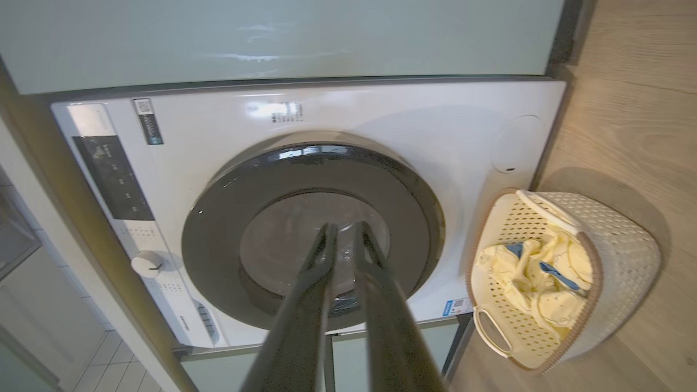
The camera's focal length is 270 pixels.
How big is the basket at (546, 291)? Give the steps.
True size ≈ 30.1 cm
Endpoints: (511, 360), (594, 200)
Size in pixels = √((594 - 511)² + (360 - 200)²) = 180 px
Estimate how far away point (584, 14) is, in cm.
40.4
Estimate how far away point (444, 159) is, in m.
0.467
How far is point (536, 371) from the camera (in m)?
0.393
